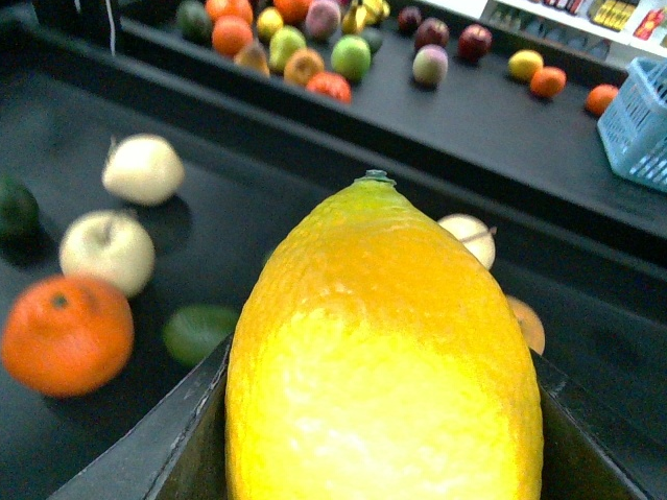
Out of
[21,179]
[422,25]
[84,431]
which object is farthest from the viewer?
[422,25]

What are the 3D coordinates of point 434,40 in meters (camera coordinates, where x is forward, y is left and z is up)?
(1.003, -0.245, 0.507)

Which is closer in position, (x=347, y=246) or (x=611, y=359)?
(x=347, y=246)

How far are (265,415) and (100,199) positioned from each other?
1.695 ft

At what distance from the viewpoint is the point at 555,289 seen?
0.574 meters

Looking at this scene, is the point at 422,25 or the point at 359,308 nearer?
the point at 359,308

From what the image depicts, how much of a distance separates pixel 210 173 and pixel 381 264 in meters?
0.543

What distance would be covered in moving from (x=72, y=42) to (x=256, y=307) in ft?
2.327

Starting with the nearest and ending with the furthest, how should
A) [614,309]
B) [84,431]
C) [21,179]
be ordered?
1. [84,431]
2. [21,179]
3. [614,309]

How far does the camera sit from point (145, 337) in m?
0.394

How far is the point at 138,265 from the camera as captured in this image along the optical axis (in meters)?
0.390

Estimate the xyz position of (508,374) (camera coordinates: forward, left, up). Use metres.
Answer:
(0.068, -0.029, -0.020)

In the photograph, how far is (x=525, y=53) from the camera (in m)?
1.057

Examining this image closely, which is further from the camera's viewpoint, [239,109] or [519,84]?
[519,84]

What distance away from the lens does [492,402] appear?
6.3 centimetres

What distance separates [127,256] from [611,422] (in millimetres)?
397

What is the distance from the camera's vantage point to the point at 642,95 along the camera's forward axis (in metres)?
0.811

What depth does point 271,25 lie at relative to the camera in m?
0.892

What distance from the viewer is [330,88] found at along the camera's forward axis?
71.6cm

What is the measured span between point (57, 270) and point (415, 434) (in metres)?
0.467

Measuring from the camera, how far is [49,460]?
0.317 m

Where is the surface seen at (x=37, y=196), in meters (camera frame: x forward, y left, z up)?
(0.478, 0.344, 0.062)

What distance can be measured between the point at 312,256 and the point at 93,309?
12.26 inches
